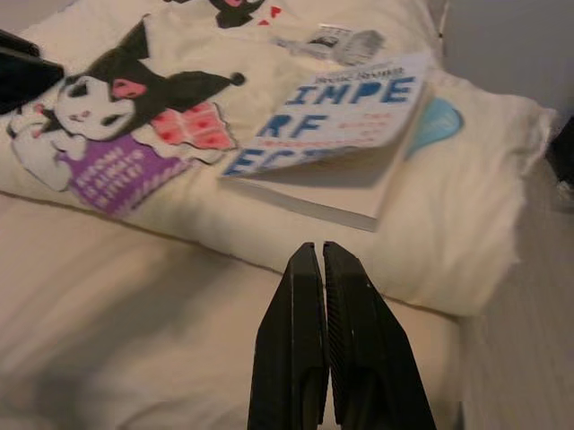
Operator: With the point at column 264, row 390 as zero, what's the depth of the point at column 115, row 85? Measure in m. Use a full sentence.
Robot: Taking the point at column 264, row 390 as the reference, the point at column 115, row 85 is farther away by 0.34m.
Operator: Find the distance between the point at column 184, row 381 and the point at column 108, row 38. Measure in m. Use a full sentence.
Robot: From the point at column 184, row 381 to the point at column 108, row 38 it is 0.42m.
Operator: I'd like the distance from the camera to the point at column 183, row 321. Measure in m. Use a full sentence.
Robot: The estimated depth of the point at column 183, row 321 from the camera is 0.33m.
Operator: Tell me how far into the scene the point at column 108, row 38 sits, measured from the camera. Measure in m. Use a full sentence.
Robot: Relative to the camera, the point at column 108, row 38 sits at a depth of 0.46m.
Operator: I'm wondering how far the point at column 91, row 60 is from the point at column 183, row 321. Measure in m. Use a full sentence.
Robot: The distance separating the point at column 183, row 321 and the point at column 91, row 60 is roughly 0.33m.
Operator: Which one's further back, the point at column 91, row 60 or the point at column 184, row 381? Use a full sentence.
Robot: Comparing the point at column 184, row 381 and the point at column 91, row 60, the more distant object is the point at column 91, row 60.
